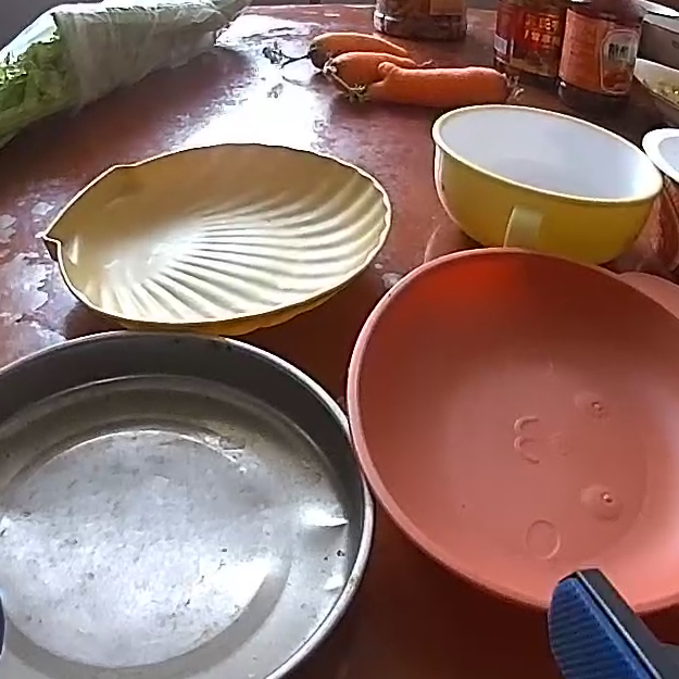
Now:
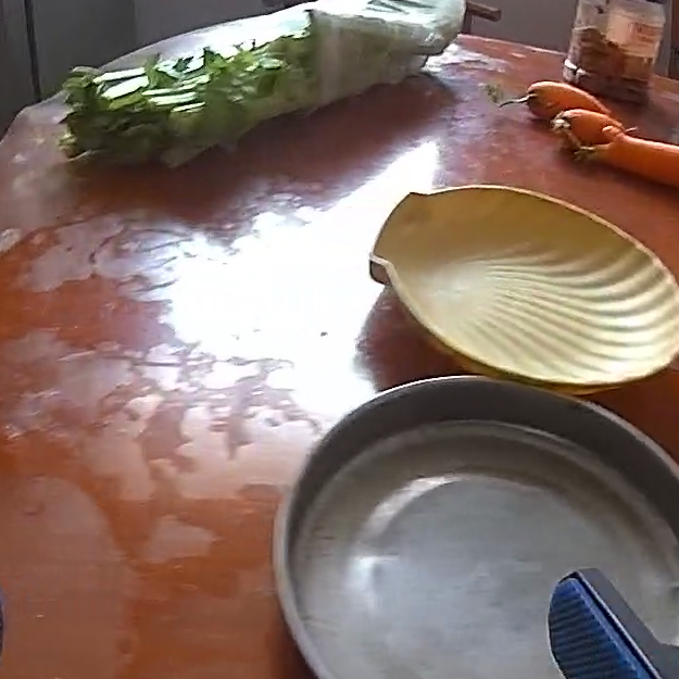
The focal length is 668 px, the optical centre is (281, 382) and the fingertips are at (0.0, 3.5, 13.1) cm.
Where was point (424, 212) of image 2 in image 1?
[134, 184]
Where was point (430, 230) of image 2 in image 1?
[142, 200]
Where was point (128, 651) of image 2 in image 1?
out of view
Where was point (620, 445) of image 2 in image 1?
[267, 379]
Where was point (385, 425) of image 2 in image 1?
[22, 395]
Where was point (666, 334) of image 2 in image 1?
[364, 255]
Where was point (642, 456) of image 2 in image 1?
[288, 387]
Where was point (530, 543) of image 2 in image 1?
[169, 491]
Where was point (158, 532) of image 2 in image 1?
out of view
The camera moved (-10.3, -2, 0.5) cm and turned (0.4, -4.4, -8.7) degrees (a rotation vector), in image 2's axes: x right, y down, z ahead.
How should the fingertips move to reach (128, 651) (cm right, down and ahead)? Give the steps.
Same point in image 1: out of view, so can't triangulate
Estimated depth ~ 16.6 cm
Right of the camera ~ -4.1 cm
Down from the camera ~ 7.2 cm
From the fingertips = (right, down, depth) - fingertips = (-4.1, 7.2, 16.6) - (0.0, 3.5, 13.1) = (-4.1, 3.7, 3.5) cm
Between the fingers? no
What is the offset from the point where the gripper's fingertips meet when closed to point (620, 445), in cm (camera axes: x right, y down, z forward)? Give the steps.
Same point in image 1: (267, 379)
Lens distortion: too large to triangulate
Estimated depth ~ 20.5 cm
Right of the camera ~ 11.5 cm
Down from the camera ~ 2.1 cm
From the fingertips = (right, down, depth) - fingertips = (11.5, 2.1, 20.5) - (0.0, 3.5, 13.1) = (11.5, -1.4, 7.4) cm
Between the fingers? no
